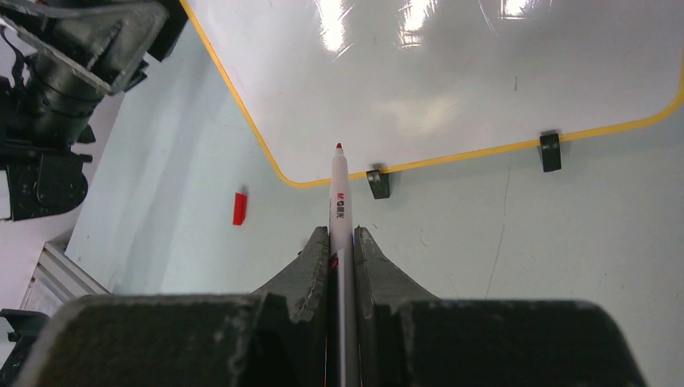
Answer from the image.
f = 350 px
Compute the depth of the red-tipped marker located at (338, 193) in camera coordinates.
About 6.3 inches.
Depth reading at the surface at (242, 276)?
It's 16.9 inches away.
Which is farther away in this picture, the surface at (398, 236) or the surface at (452, 116)?
The surface at (398, 236) lies farther out.
distance camera the surface at (510, 251)
That's 11.8 inches.
